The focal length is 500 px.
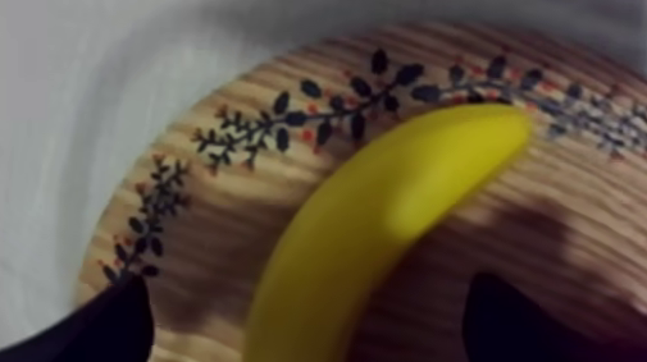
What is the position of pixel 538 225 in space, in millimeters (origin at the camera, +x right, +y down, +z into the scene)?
(66, 13, 142)

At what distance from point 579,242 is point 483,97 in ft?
0.177

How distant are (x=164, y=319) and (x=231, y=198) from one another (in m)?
0.057

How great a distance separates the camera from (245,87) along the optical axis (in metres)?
0.157

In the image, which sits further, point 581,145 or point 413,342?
point 413,342

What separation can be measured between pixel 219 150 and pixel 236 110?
0.57 inches

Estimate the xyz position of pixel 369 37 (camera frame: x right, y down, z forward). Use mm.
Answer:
(14, -43, 145)

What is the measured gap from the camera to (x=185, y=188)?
0.550 ft

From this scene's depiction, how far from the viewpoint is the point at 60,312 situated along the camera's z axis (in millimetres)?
205

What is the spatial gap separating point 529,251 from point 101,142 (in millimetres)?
164

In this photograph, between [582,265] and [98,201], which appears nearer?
[582,265]

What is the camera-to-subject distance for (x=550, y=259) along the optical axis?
143mm

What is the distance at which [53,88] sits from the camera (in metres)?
0.193

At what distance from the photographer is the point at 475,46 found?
5.38 inches

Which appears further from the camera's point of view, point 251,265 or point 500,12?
point 251,265

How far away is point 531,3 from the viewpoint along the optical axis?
143 mm

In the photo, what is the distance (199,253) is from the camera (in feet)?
0.559

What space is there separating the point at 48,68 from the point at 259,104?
0.366 ft

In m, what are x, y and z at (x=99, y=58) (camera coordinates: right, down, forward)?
(-0.091, -0.051, 0.184)

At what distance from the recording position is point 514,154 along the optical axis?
0.124m

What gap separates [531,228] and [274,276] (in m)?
0.078

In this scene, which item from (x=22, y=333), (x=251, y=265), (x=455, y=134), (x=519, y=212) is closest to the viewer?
(x=455, y=134)

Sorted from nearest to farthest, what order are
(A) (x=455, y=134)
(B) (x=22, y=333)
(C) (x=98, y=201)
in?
(A) (x=455, y=134)
(C) (x=98, y=201)
(B) (x=22, y=333)
